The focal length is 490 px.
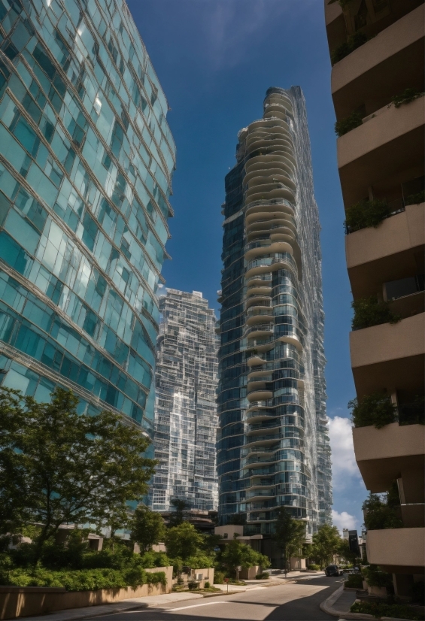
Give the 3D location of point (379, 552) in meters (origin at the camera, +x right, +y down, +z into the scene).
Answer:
(4.74, 6.88, 13.95)

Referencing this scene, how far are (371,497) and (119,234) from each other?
31.0 m

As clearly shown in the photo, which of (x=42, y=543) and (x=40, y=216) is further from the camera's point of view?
(x=40, y=216)

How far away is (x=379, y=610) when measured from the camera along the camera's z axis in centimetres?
1628

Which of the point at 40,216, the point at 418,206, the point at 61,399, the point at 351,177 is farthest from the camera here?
the point at 40,216

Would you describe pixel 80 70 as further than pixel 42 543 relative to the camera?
Yes

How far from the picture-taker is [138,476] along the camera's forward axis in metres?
24.2

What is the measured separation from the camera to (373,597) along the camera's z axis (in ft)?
62.8

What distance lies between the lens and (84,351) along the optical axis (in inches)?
1400

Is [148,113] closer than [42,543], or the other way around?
[42,543]

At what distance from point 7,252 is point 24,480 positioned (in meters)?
12.9

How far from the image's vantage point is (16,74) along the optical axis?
29016 mm

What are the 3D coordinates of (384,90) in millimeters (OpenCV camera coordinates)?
(6546, -8362, 18688)

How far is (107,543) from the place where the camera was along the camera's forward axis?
32000 millimetres

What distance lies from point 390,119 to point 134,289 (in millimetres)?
31620

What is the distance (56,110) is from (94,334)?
16.1 m

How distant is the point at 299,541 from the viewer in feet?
250

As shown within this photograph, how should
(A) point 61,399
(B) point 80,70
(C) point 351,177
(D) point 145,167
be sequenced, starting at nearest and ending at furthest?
(C) point 351,177 → (A) point 61,399 → (B) point 80,70 → (D) point 145,167

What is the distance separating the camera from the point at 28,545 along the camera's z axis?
23.7 metres

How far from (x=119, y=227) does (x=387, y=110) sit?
96.3ft

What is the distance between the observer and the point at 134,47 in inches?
1956

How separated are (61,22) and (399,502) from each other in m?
37.3

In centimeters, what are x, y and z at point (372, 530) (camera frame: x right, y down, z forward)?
(469, 644, 1439)
